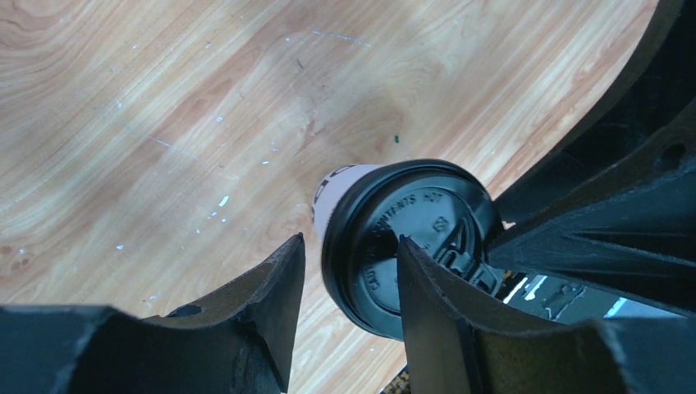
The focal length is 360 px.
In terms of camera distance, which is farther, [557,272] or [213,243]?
[213,243]

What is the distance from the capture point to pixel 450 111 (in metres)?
0.279

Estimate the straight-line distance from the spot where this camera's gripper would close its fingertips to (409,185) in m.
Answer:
0.034

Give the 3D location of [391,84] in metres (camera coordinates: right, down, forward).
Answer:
(0.027, -0.085, 0.260)

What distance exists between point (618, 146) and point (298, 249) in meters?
0.136

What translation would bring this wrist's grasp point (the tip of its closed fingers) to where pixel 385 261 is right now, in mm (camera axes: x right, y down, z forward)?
(14, 8, 1)

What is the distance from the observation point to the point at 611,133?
0.466ft

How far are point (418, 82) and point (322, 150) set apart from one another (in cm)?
8.9

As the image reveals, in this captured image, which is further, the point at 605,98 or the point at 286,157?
the point at 286,157

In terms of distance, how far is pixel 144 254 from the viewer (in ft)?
0.760

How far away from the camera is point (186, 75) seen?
21.9 centimetres

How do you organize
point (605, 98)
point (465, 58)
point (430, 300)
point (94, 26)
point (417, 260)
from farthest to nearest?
point (465, 58) → point (94, 26) → point (605, 98) → point (417, 260) → point (430, 300)

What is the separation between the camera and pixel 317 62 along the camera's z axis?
24.1cm

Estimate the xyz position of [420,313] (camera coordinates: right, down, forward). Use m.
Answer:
(0.018, 0.030, 0.095)

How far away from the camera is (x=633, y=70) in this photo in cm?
13.3

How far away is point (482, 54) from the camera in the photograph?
0.912 ft

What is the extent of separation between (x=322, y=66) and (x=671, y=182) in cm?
20.0

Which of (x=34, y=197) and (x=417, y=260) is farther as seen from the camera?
(x=34, y=197)

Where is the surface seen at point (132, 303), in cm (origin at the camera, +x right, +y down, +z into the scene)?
(-14.8, 6.9, 23.5)

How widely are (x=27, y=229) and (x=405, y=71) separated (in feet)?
0.866

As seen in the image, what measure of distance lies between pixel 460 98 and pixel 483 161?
0.183 ft

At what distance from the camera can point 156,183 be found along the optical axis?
22.6 cm

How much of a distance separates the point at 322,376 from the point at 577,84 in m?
0.334

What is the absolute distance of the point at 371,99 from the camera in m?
0.258

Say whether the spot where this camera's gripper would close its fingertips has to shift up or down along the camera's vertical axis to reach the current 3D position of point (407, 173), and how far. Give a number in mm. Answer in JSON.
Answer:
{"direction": "up", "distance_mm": 29}

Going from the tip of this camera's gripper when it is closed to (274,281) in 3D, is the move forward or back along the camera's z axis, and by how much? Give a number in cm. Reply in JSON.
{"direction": "back", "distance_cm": 5.6}

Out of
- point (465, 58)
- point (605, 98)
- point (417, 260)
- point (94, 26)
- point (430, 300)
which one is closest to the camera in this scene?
point (430, 300)
